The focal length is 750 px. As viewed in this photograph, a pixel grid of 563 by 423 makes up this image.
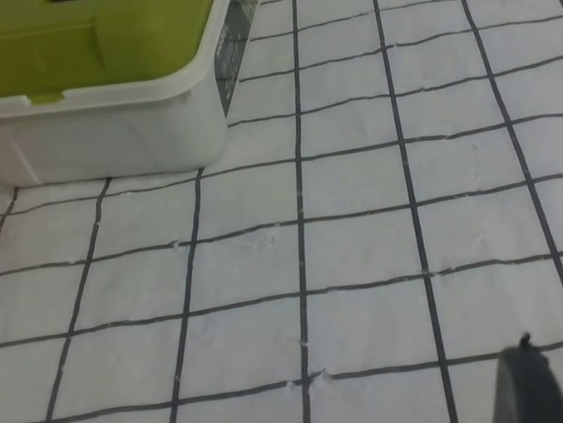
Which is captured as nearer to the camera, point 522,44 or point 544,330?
point 544,330

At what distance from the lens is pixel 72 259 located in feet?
1.189

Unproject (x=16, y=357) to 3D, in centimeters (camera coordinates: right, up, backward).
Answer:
(-11.3, -6.2, -32.7)

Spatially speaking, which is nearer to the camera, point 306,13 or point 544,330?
point 544,330

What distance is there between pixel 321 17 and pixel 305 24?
1.1 cm

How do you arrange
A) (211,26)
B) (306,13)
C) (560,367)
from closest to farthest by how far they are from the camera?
1. (560,367)
2. (211,26)
3. (306,13)

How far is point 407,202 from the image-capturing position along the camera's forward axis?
0.325 metres

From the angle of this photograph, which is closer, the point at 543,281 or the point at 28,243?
the point at 543,281

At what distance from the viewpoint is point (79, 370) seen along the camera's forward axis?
1.022ft

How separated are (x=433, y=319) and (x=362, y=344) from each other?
0.091 ft

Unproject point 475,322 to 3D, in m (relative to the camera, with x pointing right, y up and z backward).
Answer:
(0.070, -0.040, -0.271)

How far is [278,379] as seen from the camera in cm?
27.9

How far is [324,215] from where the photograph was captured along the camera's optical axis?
33.6 cm

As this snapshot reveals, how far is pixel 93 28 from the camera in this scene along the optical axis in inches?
12.73

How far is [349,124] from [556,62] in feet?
0.349

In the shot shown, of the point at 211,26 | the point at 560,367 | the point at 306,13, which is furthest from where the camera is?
the point at 306,13

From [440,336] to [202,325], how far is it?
0.323ft

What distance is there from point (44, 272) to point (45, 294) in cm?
1.5

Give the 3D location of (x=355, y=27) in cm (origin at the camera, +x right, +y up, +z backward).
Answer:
(4.4, 10.8, -44.3)

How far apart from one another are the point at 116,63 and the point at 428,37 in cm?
17.7

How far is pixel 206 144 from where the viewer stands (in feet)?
1.229

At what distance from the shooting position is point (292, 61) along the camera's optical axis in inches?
17.16

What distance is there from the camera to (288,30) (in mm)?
464
